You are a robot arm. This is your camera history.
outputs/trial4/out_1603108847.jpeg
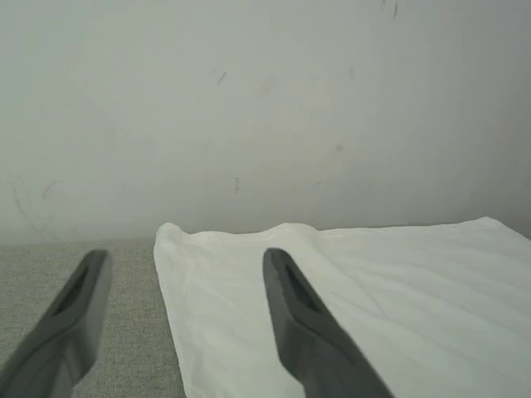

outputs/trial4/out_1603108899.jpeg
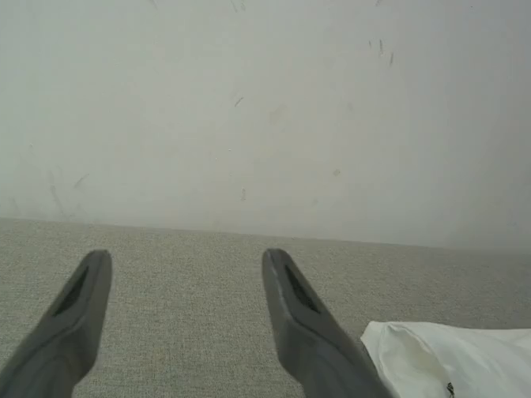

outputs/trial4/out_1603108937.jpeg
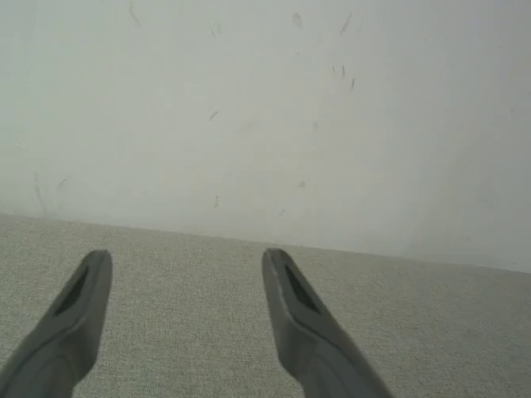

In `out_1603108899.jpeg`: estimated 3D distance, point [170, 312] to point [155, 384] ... 6.7 centimetres
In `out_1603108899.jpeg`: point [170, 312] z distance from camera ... 27.4 centimetres
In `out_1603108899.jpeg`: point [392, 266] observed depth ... 41.7 centimetres
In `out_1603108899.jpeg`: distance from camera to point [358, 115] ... 54.4 centimetres
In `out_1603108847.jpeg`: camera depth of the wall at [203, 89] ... 42.7 centimetres
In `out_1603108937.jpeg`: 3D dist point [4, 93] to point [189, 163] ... 26.4 centimetres
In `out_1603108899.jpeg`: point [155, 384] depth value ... 21.3 centimetres
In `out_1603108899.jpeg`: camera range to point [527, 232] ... 68.3 centimetres
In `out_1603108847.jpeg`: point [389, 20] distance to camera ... 44.8 centimetres
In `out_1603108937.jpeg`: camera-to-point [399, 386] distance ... 28.7 centimetres
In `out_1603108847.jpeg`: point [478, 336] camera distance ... 27.0 centimetres
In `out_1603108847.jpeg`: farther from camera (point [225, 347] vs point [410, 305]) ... point [410, 305]
